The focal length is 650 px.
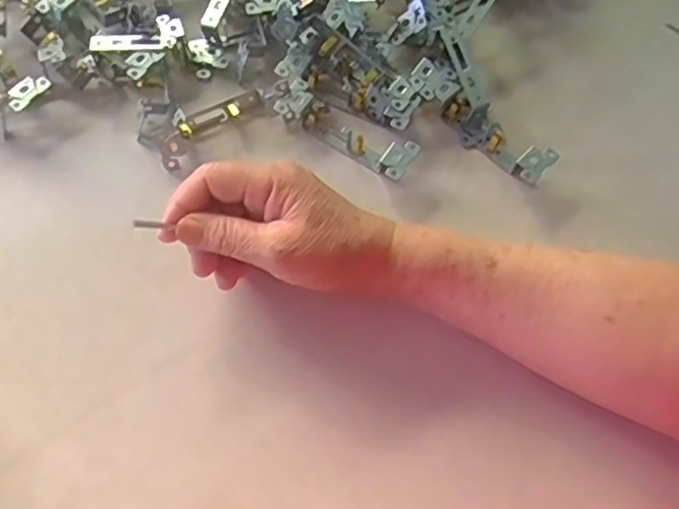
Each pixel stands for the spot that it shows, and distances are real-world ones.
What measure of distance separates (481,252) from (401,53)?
0.670 feet

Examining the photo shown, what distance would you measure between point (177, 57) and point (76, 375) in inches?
9.79

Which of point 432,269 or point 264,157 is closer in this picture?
point 432,269

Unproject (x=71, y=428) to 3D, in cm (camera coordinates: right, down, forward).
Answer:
(-16.5, 10.7, 39.1)

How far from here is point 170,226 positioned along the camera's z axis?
38.1 cm

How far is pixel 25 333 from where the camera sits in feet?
1.35

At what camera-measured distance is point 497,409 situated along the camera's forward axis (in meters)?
0.41

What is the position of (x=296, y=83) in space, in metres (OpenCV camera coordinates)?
(-0.032, -0.126, 0.474)

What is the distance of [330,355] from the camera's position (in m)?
0.42

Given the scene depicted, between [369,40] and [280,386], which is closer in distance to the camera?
[280,386]

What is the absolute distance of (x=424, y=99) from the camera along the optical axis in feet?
1.59

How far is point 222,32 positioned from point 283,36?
51 millimetres

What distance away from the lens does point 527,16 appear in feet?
1.74

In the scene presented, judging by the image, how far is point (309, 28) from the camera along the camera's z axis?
19.08 inches

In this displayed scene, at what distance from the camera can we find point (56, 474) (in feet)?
1.25

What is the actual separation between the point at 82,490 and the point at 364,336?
195mm

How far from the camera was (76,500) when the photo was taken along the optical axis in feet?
1.23

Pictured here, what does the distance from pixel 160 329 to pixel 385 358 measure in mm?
147

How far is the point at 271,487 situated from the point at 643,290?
0.802 ft

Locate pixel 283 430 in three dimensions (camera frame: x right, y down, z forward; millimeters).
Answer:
(-35, 109, 399)

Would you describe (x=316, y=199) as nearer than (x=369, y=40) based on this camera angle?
Yes
